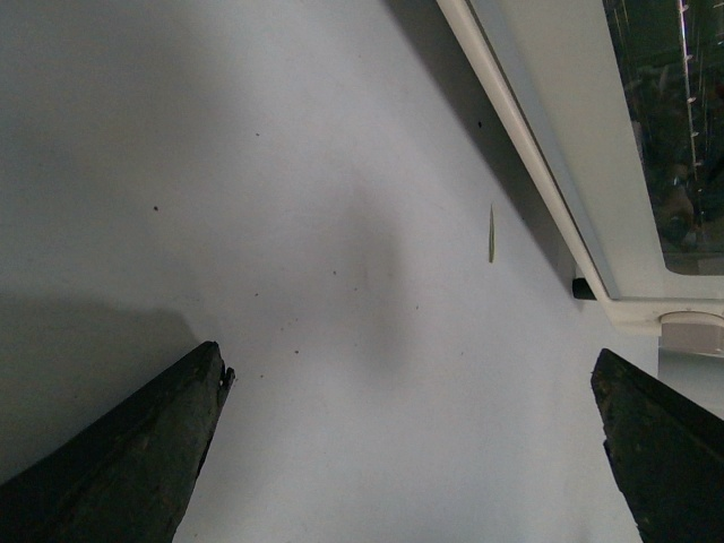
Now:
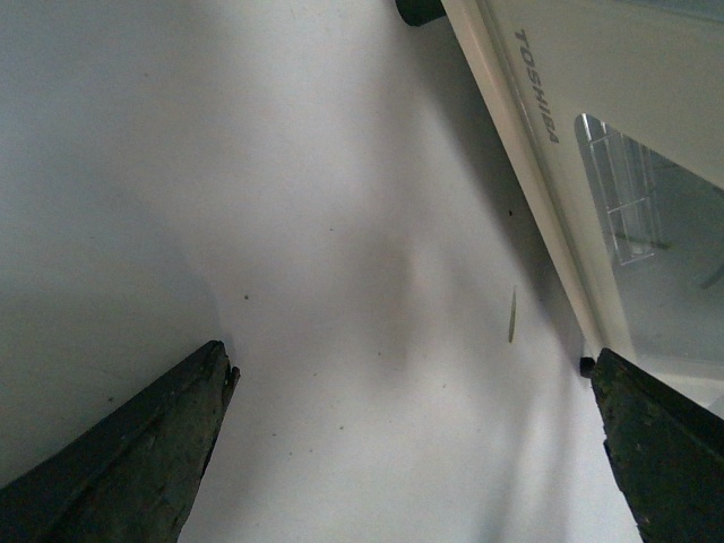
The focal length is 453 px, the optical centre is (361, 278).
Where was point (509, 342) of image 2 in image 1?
[490, 262]
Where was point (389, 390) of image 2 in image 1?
[350, 312]
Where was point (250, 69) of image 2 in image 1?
out of view
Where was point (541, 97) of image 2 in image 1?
out of view
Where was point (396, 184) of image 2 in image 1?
[333, 81]
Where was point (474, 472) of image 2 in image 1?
[461, 397]
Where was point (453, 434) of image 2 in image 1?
[432, 359]
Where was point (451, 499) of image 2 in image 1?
[437, 426]
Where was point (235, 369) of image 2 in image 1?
on the gripper
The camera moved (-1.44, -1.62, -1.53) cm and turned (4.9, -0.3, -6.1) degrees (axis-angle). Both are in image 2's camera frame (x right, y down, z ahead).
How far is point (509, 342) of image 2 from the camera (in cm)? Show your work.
Match in image 1: (490, 262)
Lens distortion: small
With the camera's turn undone = (490, 262) rotated by (-4.9, 0.3, 6.1) degrees = (492, 315)
Parallax in y = 315 - 342 = -27 px
Pixels from centre = 315 - 278 = 37 px
Depth = (focal length * move down - pixels from centre * move ahead) / parallax = (453 * (-1.62) - 37 * (-1.53)) / (-27) = (-733.86 - (-56.61)) / (-27) = -677.25 / (-27) = 25.1 cm
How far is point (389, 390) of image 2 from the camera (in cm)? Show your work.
Match in image 1: (350, 312)
Lens distortion: small
With the camera's turn undone = (350, 312) rotated by (-4.9, 0.3, 6.1) degrees = (347, 350)
Parallax in x = 347 - 389 = -42 px
Pixels from centre = 347 - 361 = -14 px
Depth = (focal length * move right - pixels from centre * move ahead) / parallax = (453 * (-1.44) - (-14) * (-1.53)) / (-42) = (-652.32 - 21.42) / (-42) = -673.74 / (-42) = 16.0 cm
